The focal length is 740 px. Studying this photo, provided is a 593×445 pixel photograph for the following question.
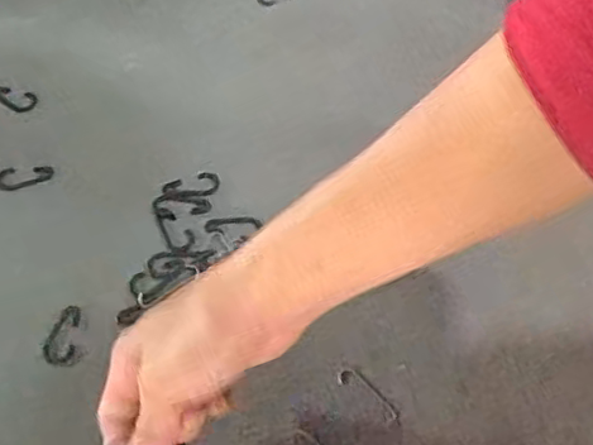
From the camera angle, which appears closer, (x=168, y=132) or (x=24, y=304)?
(x=24, y=304)

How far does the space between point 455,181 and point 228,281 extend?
10.2 centimetres

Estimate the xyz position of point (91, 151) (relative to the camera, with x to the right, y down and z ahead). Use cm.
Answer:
(-14.0, -4.9, 51.4)

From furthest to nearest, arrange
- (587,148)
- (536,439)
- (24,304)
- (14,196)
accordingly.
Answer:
(14,196) > (24,304) > (536,439) > (587,148)

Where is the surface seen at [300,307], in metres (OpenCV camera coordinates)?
(0.002, 0.036, 0.313)

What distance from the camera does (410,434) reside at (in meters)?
0.41

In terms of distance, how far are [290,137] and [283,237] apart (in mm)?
228

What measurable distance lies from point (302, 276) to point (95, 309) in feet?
0.62

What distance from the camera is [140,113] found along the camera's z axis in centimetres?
53.7

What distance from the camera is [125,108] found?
0.54m

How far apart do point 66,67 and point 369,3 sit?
248mm

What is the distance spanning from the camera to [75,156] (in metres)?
0.51

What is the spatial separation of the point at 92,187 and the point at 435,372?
0.25 meters

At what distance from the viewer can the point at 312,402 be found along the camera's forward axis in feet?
1.36

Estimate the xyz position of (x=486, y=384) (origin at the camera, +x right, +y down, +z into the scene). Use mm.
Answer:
(109, 93, 423)

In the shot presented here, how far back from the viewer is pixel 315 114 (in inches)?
21.43

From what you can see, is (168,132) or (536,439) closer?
(536,439)

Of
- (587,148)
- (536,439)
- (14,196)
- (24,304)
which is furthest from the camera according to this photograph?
(14,196)

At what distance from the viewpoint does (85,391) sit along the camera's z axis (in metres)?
0.42

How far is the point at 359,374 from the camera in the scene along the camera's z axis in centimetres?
42.5

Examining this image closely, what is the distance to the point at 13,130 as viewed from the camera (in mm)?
521

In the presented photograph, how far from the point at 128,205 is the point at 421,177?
0.25 metres
